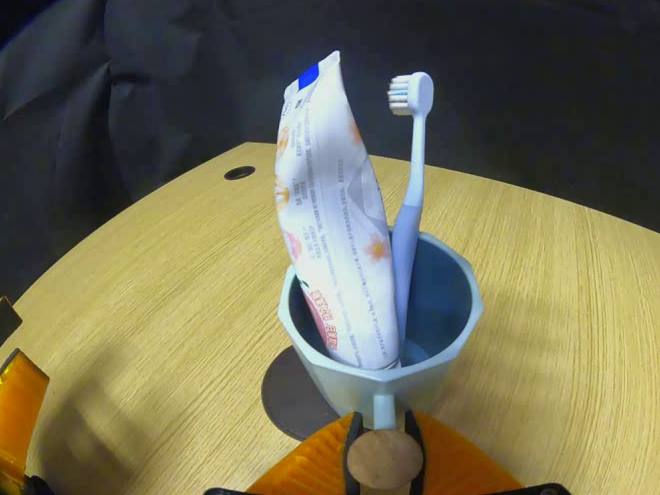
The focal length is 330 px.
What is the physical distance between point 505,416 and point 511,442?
0.068ft

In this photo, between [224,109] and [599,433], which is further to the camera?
[224,109]

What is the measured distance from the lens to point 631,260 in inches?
9.26

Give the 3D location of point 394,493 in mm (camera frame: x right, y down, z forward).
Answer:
(28, 146, 118)

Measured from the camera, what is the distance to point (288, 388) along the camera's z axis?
188mm

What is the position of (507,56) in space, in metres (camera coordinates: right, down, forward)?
(0.186, -0.258, 0.261)

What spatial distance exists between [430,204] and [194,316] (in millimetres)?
285

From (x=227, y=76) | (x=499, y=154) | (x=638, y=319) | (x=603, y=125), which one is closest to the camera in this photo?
(x=638, y=319)

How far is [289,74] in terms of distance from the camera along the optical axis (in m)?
0.46

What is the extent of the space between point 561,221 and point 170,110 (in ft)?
2.19

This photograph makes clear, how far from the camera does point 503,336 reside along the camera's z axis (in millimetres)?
199

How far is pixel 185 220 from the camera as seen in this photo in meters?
0.39

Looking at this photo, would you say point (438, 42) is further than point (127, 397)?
Yes

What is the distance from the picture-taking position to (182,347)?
0.23 metres

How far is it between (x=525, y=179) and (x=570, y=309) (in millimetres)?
237

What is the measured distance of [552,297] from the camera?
219mm

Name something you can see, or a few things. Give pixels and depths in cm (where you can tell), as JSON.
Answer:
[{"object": "pale blue cup", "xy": [386, 387]}, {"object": "light wood-grain desktop", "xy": [616, 327], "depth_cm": 17.7}, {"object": "white toothpaste", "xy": [333, 229]}, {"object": "grey coaster", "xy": [288, 404]}]

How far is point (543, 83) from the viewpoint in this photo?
257mm
